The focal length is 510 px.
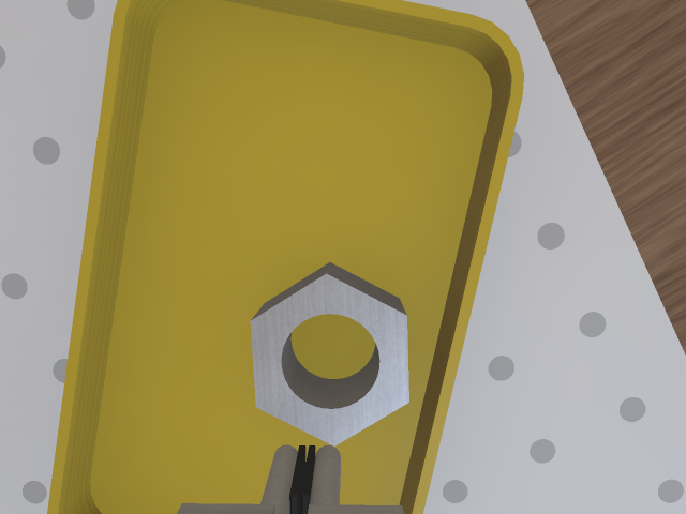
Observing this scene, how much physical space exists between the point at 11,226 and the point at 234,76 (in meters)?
0.078

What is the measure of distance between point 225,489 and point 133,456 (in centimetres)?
2.9

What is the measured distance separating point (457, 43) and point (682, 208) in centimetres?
7.9

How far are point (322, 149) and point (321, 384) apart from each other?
65 mm

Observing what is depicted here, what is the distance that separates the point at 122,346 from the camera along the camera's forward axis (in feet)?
0.487

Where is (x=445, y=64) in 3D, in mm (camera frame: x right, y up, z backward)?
(27, 51, -137)

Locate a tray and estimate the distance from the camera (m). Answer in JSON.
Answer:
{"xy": [255, 207], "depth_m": 0.143}

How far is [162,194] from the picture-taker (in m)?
0.143

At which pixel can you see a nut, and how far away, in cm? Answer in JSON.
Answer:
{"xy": [313, 393], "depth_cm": 13.5}

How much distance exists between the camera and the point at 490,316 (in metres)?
0.148

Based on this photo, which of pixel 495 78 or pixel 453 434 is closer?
pixel 495 78

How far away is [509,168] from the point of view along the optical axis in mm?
143

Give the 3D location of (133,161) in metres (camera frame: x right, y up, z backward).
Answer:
(-0.057, 0.026, -0.140)

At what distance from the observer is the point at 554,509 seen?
15.6 cm

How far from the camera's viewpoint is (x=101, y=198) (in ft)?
0.414

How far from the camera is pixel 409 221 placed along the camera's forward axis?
0.142 meters

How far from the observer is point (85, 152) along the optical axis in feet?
0.474
